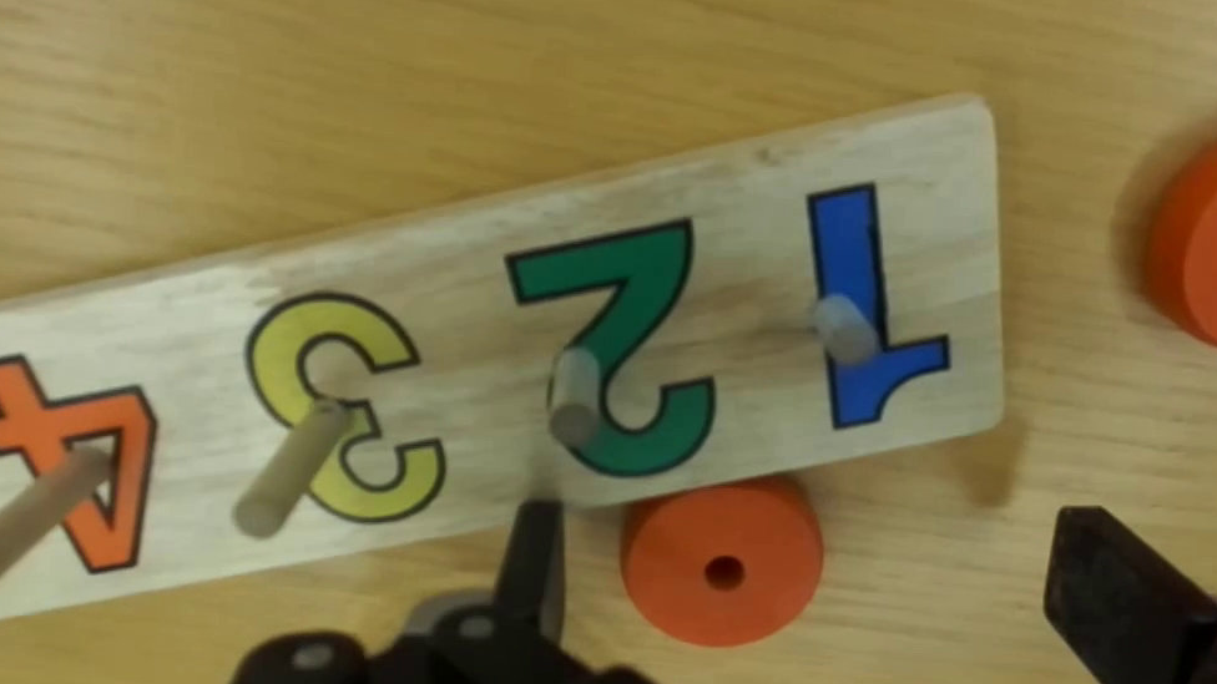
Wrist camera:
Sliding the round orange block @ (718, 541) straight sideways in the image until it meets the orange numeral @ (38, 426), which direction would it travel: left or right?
left
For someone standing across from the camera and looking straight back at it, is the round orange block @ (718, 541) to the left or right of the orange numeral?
left
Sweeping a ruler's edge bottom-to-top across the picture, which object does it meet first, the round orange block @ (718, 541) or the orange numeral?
the round orange block
